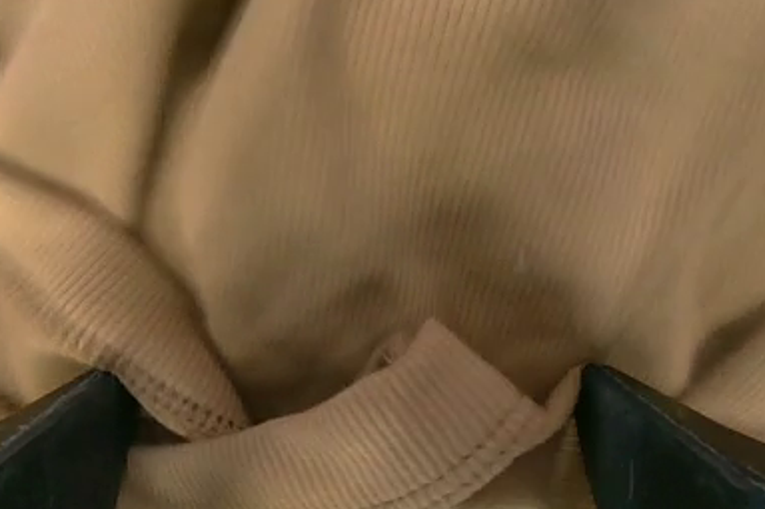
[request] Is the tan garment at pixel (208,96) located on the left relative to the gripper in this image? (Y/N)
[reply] Y
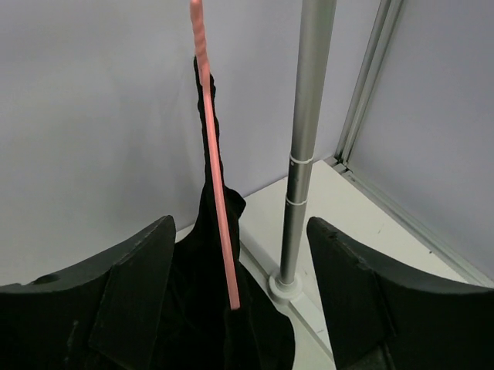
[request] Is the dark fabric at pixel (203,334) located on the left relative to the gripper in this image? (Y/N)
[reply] Y
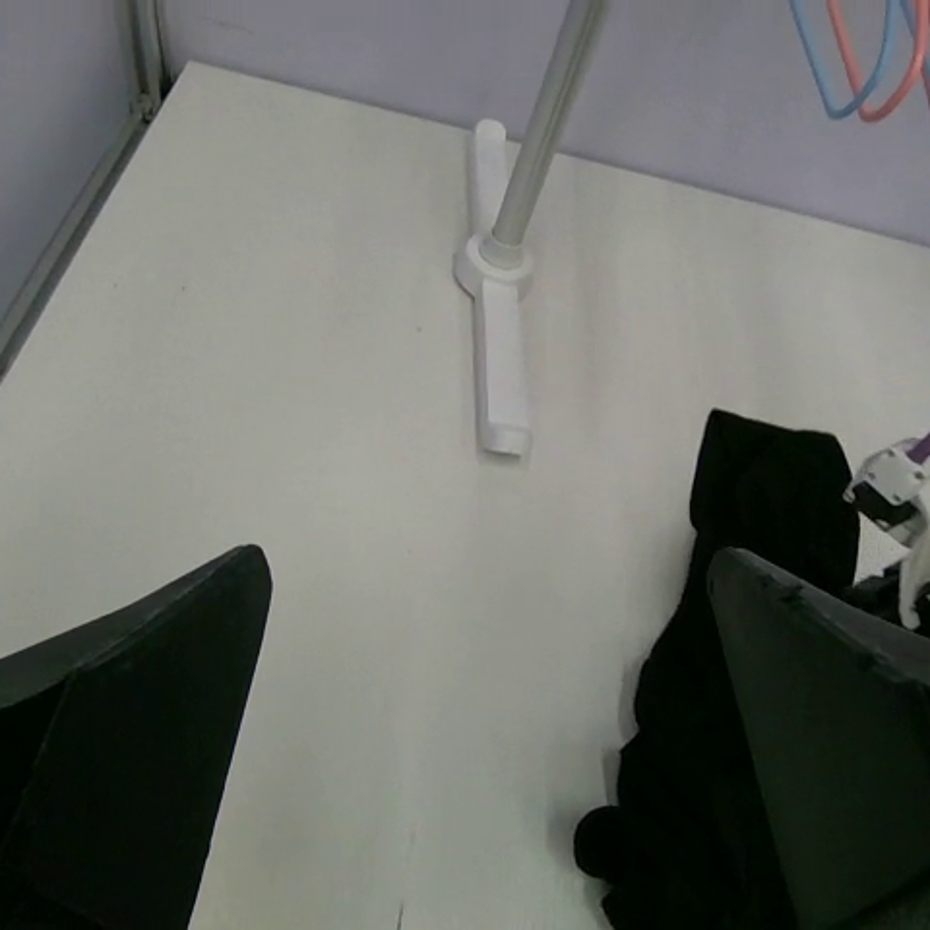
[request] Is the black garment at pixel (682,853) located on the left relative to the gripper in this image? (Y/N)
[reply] N
